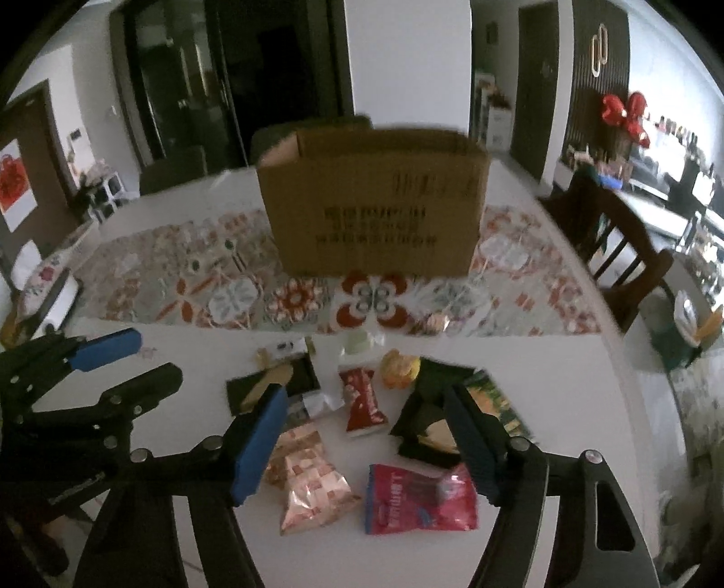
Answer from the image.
**Question:** What is the distance between the camera and the red snack bag seen at (421,502)?
A) 6.2 inches
B) 12.2 inches
**Answer:** A

**Question:** Find how much deeper the table seen at (566,407) is than the pink bag seen at (312,484) in this image.
A) 2.9 inches
B) 1.7 inches
C) 5.0 inches
D) 1.0 inches
**Answer:** B

**Question:** So how far away from us is the box seen at (376,204) in this picture?
A) 19.3 inches
B) 5.4 inches
C) 10.2 inches
D) 2.8 inches
**Answer:** C

**Question:** Is the spot at (553,337) nearer to the camera than the spot at (293,523), or the other way round?
A) the spot at (553,337)
B) the spot at (293,523)
**Answer:** B

**Question:** Give the depth of the spot at (206,198) relative to the camera.
A) 23.2 inches
B) 16.3 inches
**Answer:** A

**Question:** Which of the spot at (343,140) and the spot at (424,489) is at the greater distance from the camera?
A) the spot at (424,489)
B) the spot at (343,140)
**Answer:** B

**Question:** Is the spot at (197,251) nearer to the camera than the spot at (234,291), or the other way round?
A) the spot at (234,291)
B) the spot at (197,251)
**Answer:** A

**Question:** Next, the distance between the table seen at (566,407) and the box seen at (376,204).
A) 70.1 inches
B) 10.7 inches
C) 37.5 inches
D) 20.1 inches
**Answer:** B

